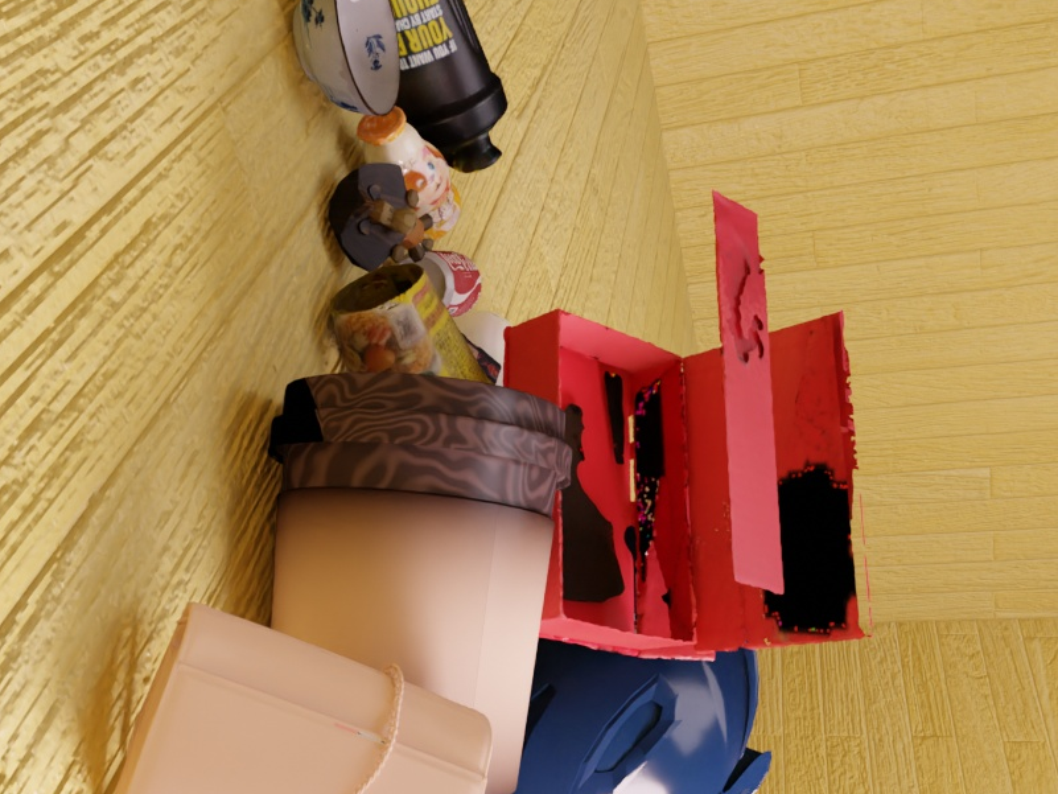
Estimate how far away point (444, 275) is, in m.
0.919
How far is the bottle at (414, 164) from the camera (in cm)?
88.2
